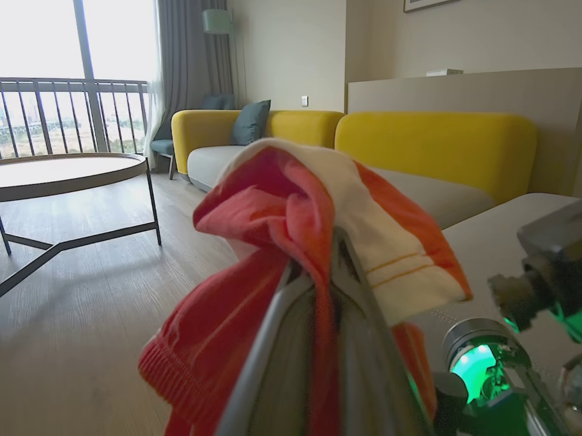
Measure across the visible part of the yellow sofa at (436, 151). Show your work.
Physical size: about 107.6 cm
Edge pixels: (335, 141), (533, 162)
Size in the image = sqrt((533 - 335)^2 + (162 - 141)^2) = 199 px
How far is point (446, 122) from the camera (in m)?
1.465
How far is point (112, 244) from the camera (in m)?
1.557
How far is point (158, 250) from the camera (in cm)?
149.3
